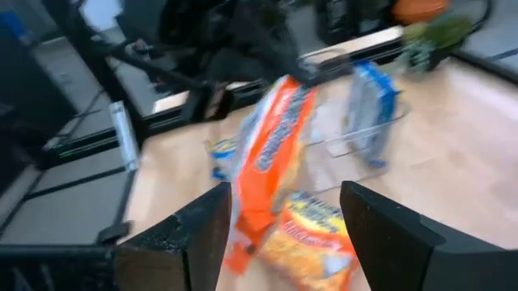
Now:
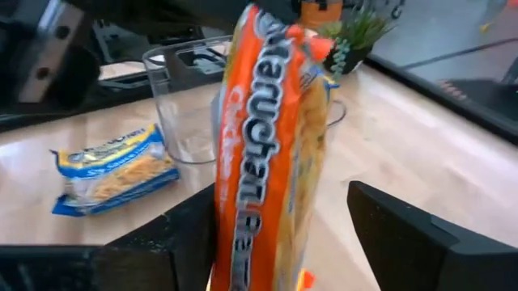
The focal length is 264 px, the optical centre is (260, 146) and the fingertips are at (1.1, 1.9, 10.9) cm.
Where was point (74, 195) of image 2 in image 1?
[220, 168]
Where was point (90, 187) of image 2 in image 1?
[230, 163]
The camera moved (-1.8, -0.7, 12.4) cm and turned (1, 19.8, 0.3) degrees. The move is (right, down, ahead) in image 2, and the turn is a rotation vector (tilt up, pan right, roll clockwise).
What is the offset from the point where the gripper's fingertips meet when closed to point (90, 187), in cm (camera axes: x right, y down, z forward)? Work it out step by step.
Same point in image 1: (230, 163)
Lens distortion: small, but the shift is too small to rely on once the turn is undone
Estimated depth ≈ 28.0 cm
Right of the camera ≈ -18.3 cm
Down from the camera ≈ 4.3 cm
Offset = (right, down, depth) - fingertips = (-18.3, 4.3, 28.0) - (1.1, 1.9, 10.9) = (-19.4, 2.4, 17.1) cm
If I closed now, would that point be between the fingertips? no
